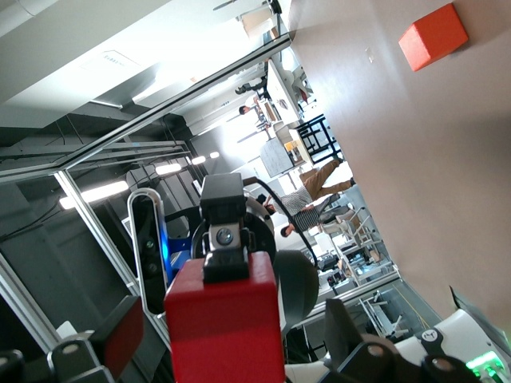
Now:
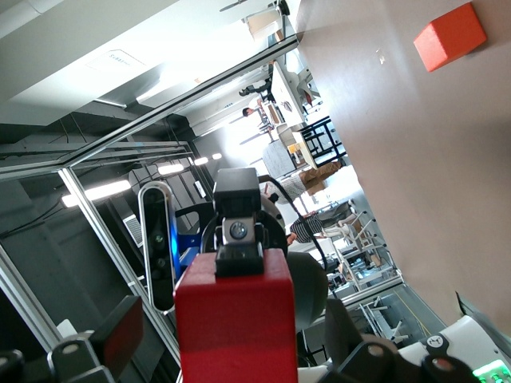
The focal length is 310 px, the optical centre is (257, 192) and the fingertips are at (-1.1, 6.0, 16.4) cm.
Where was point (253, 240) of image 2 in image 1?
[239, 245]
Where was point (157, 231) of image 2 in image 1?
[148, 237]
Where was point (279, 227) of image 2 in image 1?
[267, 228]
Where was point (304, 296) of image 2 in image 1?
[296, 295]
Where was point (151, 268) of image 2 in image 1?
[143, 273]
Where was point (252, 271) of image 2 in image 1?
[238, 276]
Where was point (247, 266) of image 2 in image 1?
[233, 271]
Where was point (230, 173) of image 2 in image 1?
[216, 179]
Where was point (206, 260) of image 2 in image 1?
[194, 267]
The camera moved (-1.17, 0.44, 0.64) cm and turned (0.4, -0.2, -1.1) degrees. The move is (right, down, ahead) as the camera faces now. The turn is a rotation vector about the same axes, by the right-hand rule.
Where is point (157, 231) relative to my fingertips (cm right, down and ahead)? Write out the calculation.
In image 1: (148, 237)
Lens distortion: small
Corrected for the turn = (148, 237) rotated by (-0.4, 0.2, 1.1) degrees = (148, 237)
Shift in x = 148 - 157 = -9 px, too small to triangulate
Estimated depth ≈ 27.0 cm
Right of the camera = (x - centre x) * depth / focal length = (157 - 257) * 27.0 / 310 = -8.7 cm
Down from the camera = (y - centre y) * depth / focal length = (231 - 192) * 27.0 / 310 = 3.4 cm
Offset = (right, down, depth) - fingertips = (-8.7, 3.4, 27.0) - (-1.1, 6.0, 16.4) = (-7.6, -2.6, 10.6) cm
Between the fingers? no
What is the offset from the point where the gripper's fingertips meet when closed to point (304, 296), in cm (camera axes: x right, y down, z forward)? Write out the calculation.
In image 1: (296, 295)
Lens distortion: small
Corrected for the turn = (296, 295) rotated by (-0.4, 0.2, 1.1) degrees = (295, 298)
Shift in x = 295 - 304 = -9 px, too small to triangulate
Estimated depth ≈ 29.9 cm
Right of the camera = (x - centre x) * depth / focal length = (304 - 257) * 29.9 / 310 = 4.5 cm
Down from the camera = (y - centre y) * depth / focal length = (296 - 192) * 29.9 / 310 = 10.0 cm
Offset = (right, down, depth) - fingertips = (4.5, 10.0, 29.9) - (-1.1, 6.0, 16.4) = (5.6, 4.0, 13.5) cm
Between the fingers? no
